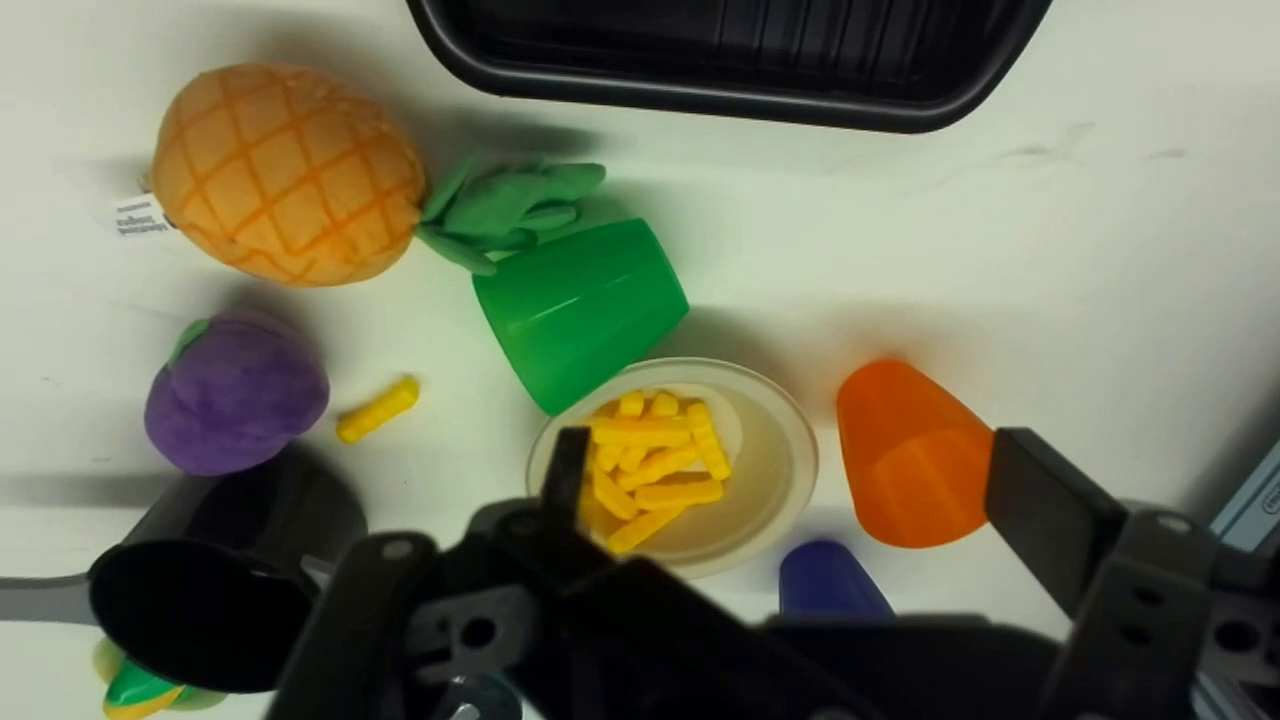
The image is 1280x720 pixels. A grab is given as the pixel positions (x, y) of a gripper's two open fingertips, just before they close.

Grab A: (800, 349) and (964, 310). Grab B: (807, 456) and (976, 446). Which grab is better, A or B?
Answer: B

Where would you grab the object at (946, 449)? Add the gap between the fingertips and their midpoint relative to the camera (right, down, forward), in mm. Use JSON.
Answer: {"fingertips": [[811, 471], [974, 427]], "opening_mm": 86, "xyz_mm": [130, 46, 383]}

